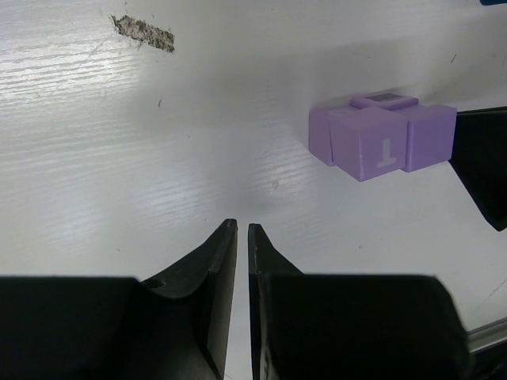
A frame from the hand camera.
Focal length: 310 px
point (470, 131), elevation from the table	6 centimetres
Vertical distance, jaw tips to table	7 centimetres
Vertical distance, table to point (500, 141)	7 centimetres
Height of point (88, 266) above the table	0 centimetres
